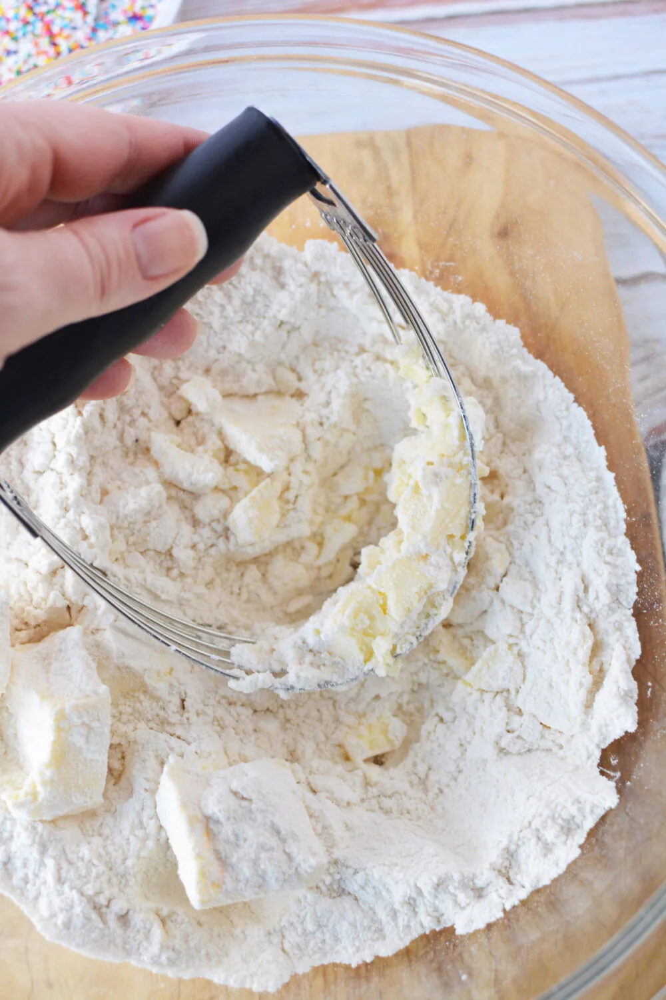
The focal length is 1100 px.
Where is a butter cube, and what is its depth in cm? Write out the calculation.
Pixel: (237, 831)
Edges: (161, 783), (317, 879)
Size in pixels = √((317 - 161)² + (879 - 783)²) = 183 px
Real size ≈ 4.0 cm
Depth = focal length × real size / size in pixels = 1100 × 4.0 / 183 = 24.0 cm
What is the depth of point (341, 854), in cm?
25.1
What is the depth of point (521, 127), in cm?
28.8
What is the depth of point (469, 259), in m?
0.295
